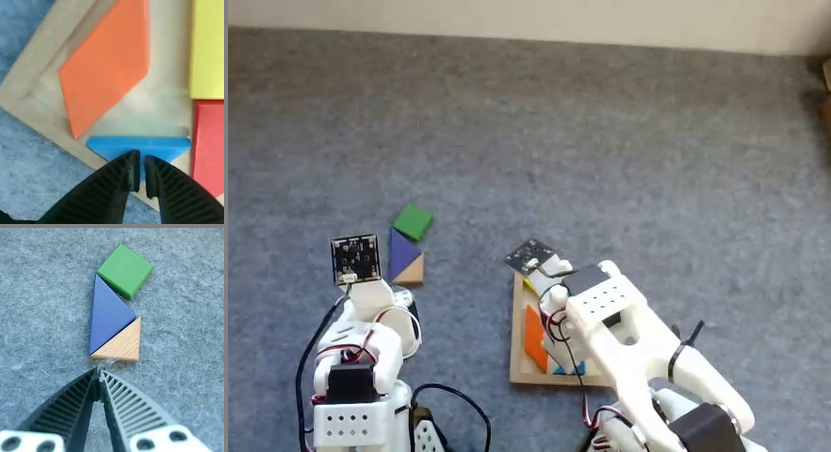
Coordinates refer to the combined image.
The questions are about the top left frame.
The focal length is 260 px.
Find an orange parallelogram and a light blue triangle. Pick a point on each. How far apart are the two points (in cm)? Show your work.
Orange parallelogram: pixel (107, 66), depth ≈ 10.7 cm
Light blue triangle: pixel (137, 145), depth ≈ 12.7 cm
Difference in the image plane ≈ 3.7 cm
Depth difference = 12.7 - 10.7 = 2.0 cm
Distance = sqrt(difference in the image plane^2 + depth difference^2) = sqrt(3.7^2 + 2.0^2) = 4.2 cm
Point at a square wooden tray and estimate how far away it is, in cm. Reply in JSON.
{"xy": [29, 95], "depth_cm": 11.8}
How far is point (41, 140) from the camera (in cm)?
13.4
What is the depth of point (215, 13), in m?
0.092
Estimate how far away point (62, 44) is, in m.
0.102
